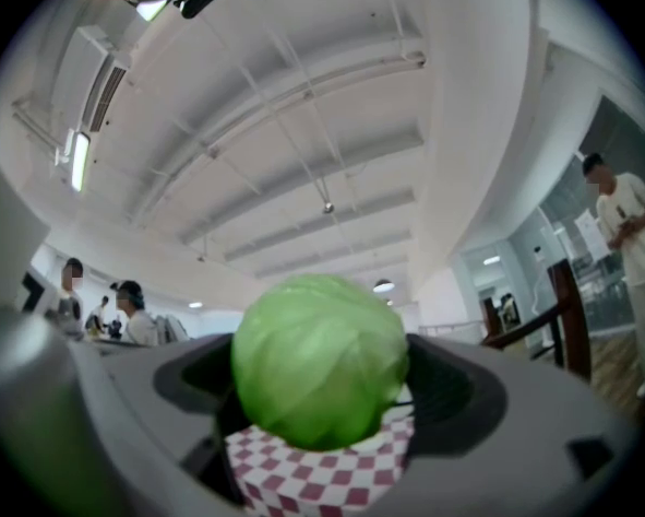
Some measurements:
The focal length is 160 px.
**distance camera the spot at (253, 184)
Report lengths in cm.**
~232.1 cm

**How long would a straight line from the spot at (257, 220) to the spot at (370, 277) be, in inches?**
~176.0 in

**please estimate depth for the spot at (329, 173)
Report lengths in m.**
~2.164 m

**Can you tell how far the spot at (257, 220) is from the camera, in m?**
~3.233 m

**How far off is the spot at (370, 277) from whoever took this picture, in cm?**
~600.9 cm

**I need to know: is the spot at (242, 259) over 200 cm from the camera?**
Yep

